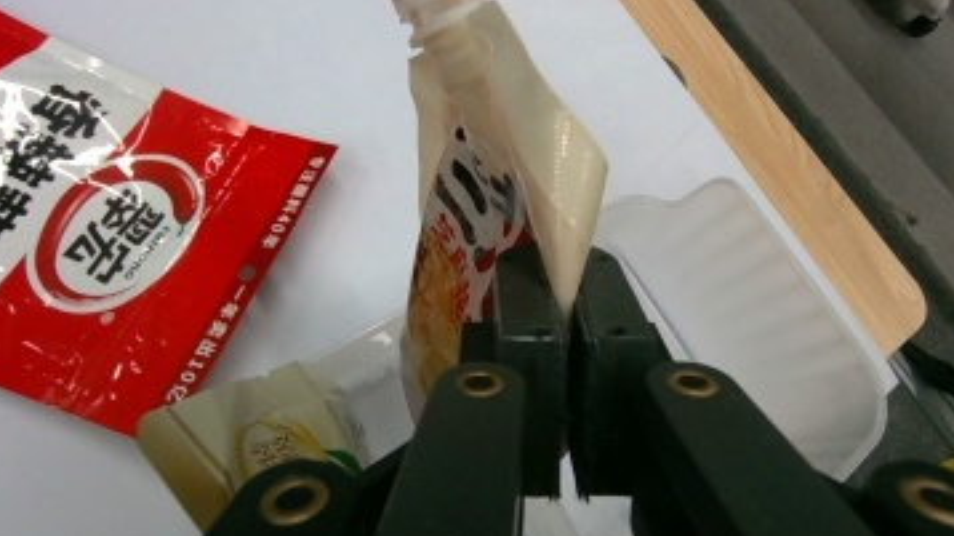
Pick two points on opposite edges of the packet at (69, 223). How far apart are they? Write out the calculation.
True size ~ 15.8 cm
Edges: (1, 386), (132, 76)
Size in the image = sqrt((132 - 1)**2 + (386 - 76)**2) = 337 px
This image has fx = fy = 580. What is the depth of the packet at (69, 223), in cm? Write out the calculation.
Distance from the camera = focal length * true size / size in the image = 580 * 15.8 / 337 = 27.2 cm
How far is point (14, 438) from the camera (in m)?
0.23
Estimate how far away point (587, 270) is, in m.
0.10
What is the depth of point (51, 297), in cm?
24.5
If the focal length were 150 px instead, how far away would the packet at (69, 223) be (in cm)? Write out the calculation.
Distance from the camera = focal length * true size / size in the image = 150 * 15.8 / 337 = 7.0 cm
